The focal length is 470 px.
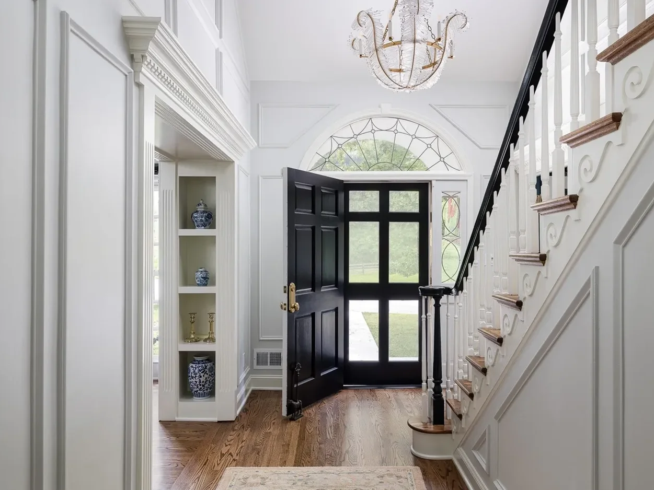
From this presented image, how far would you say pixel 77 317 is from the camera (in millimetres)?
1492

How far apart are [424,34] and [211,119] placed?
4.51 ft

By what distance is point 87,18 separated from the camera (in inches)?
61.0

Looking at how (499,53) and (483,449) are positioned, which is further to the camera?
(499,53)

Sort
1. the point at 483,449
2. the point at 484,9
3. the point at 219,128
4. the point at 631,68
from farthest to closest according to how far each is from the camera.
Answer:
the point at 484,9 > the point at 219,128 > the point at 483,449 > the point at 631,68

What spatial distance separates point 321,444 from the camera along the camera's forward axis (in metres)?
3.24

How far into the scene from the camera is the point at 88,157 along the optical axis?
1559mm

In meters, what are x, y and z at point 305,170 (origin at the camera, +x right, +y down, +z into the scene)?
(-0.20, -0.71, 4.50)

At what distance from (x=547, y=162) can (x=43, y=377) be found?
172 centimetres

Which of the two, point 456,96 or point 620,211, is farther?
point 456,96

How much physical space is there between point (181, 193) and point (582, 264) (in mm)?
3126

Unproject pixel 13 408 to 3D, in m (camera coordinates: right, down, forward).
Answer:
(-0.80, 0.41, 1.21)

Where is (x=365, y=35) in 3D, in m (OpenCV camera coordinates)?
(0.23, -1.24, 2.80)

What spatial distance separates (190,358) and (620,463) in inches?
131

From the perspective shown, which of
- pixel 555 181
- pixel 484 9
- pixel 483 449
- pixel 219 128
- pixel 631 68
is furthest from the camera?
pixel 484 9

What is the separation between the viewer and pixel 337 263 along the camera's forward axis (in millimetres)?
4444

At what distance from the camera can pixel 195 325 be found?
3913 mm

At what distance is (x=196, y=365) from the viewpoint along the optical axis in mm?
3752

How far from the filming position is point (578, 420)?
146 centimetres

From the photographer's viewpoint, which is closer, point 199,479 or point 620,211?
point 620,211

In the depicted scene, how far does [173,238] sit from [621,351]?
10.5ft

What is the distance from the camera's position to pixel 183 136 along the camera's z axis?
2892mm

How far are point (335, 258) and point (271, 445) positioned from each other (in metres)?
1.78
